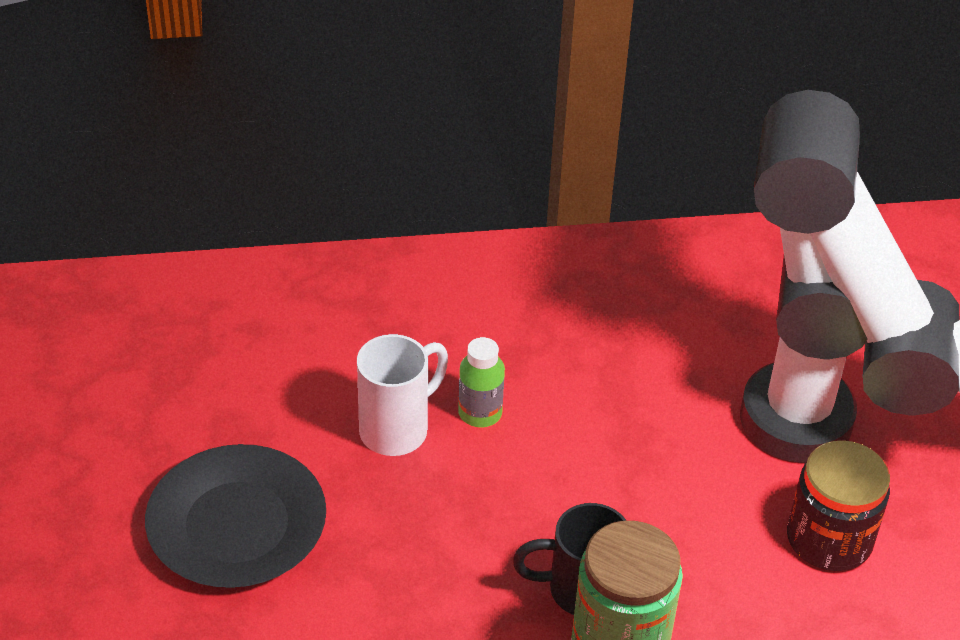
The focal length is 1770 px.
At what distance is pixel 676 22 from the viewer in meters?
3.80

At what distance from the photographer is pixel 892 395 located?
5.367 ft

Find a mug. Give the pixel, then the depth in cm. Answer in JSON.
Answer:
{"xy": [396, 405], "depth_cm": 170.3}

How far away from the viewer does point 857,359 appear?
6.120ft

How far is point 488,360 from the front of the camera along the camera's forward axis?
1.73m

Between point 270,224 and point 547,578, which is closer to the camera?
point 547,578

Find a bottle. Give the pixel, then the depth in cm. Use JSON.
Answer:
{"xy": [481, 384], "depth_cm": 173.9}

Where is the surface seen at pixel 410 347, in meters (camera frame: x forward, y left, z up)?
(1.732, 0.068, -0.027)

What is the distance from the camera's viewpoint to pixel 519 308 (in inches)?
74.95

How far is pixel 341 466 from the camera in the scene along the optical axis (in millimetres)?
1745

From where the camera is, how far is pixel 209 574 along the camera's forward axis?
1.63 meters

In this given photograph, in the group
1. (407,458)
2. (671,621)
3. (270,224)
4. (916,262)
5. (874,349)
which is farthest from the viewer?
(270,224)

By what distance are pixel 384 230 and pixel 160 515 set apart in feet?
5.53

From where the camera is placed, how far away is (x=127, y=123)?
3.52 metres

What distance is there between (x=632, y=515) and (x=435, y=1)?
90.69 inches

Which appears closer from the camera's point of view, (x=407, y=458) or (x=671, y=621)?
(x=671, y=621)

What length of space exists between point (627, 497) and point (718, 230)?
1.327 feet

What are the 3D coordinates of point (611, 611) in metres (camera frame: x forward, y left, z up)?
(1.481, -0.110, -0.243)

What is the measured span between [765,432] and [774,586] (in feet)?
0.55
